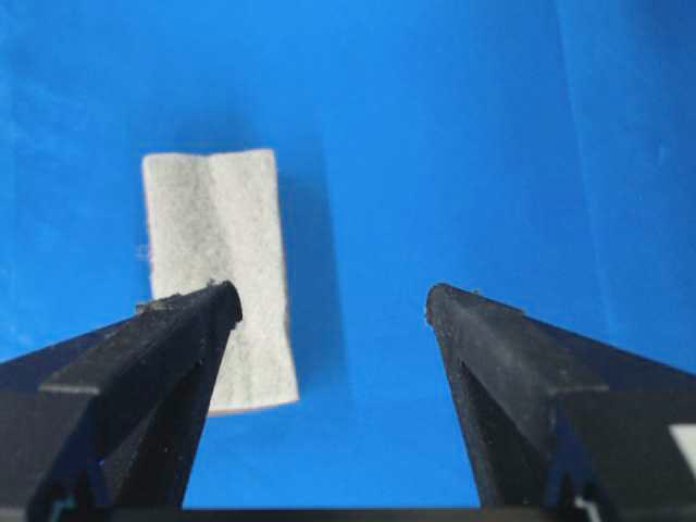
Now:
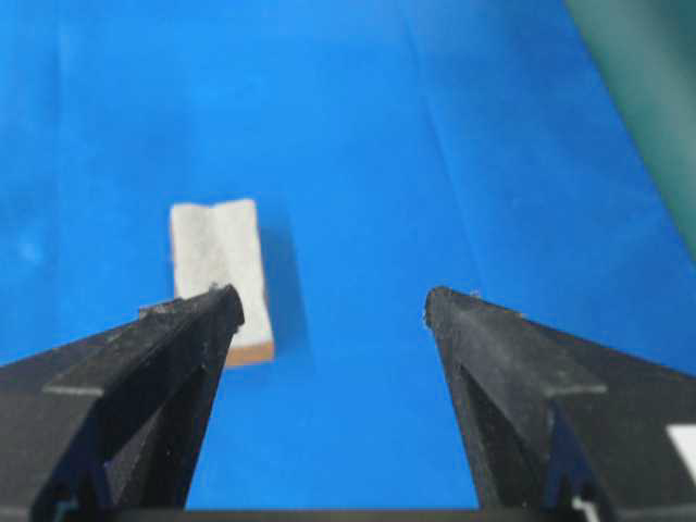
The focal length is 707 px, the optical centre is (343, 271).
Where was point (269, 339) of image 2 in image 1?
[293, 400]
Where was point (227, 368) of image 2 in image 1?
[231, 418]
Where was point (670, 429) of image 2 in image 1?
on the gripper
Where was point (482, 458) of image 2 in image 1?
on the gripper
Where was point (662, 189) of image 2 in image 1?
out of view
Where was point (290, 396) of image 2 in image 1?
[318, 464]
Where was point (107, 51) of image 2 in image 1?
out of view
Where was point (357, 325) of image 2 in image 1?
[415, 357]
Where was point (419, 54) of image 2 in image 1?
out of view
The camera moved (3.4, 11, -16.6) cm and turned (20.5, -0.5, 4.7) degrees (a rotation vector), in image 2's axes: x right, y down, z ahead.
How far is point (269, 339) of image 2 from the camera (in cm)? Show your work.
In image 1: (293, 400)
Lens distortion: small
With the camera's turn undone = (293, 400) rotated by (-20.5, 0.5, -4.7) degrees = (316, 697)
Disparity in y = 697 − 339 = 358 px
Pixels from centre = 697 − 271 = 426 px
Depth = (focal length × move down − pixels from centre × move ahead) / disparity = (707 × 11 − 426 × (-16.6)) / 358 = (7777 − (-7071.6)) / 358 = 14848.6 / 358 = 41.5 cm
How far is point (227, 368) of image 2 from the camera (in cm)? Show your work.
In image 1: (231, 418)
Lens distortion: small
With the camera's turn undone = (231, 418) rotated by (-20.5, 0.5, -4.7) degrees = (246, 727)
Disparity in y = 727 − 368 = 359 px
Pixels from centre = 727 − 271 = 456 px
Depth = (focal length × move down − pixels from centre × move ahead) / disparity = (707 × 11 − 456 × (-16.6)) / 359 = (7777 − (-7569.6)) / 359 = 15346.6 / 359 = 42.7 cm
